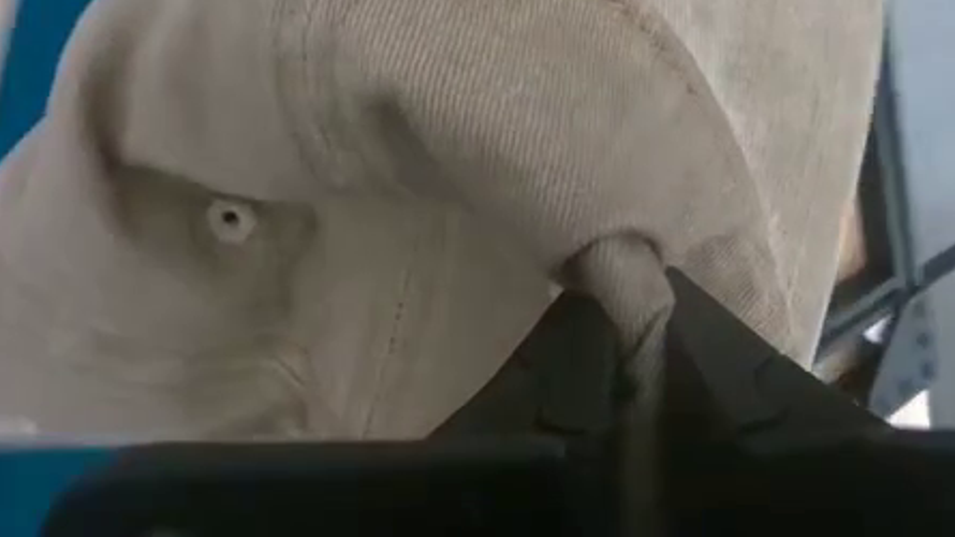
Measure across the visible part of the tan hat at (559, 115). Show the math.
Real span ≈ 15.1 cm
Endpoints: (46, 115), (868, 115)
Apparent span = 868 - 46 = 822 px
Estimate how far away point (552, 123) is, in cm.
9.6
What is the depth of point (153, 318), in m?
0.127
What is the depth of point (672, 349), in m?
0.080
